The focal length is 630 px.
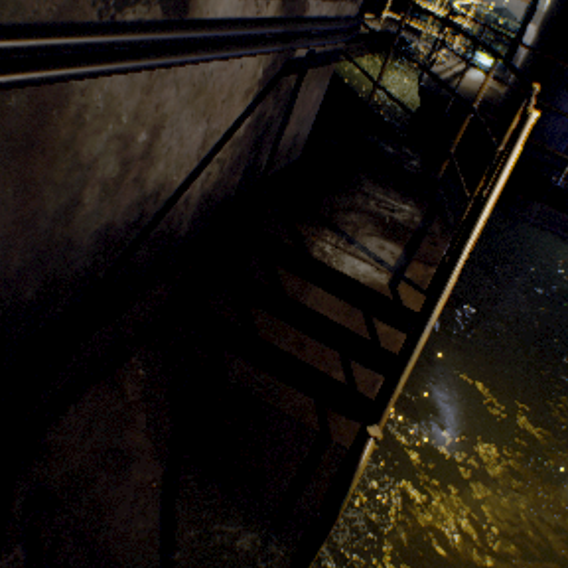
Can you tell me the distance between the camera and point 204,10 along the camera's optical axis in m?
2.58

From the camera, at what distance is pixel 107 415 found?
3.05 metres

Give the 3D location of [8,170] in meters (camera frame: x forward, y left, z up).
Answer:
(2.05, 0.87, 0.36)

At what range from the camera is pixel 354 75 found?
532 inches

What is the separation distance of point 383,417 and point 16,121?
1.61m

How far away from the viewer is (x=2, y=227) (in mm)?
2170

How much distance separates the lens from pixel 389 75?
15.0m

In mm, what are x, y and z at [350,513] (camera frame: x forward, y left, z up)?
(3581, -384, -1288)

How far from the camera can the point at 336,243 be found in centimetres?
405

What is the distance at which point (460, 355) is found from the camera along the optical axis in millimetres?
5382

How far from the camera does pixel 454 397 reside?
485 centimetres

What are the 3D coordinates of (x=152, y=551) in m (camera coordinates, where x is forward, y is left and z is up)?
(2.81, 0.56, -1.15)

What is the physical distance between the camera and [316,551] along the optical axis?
2.21 meters
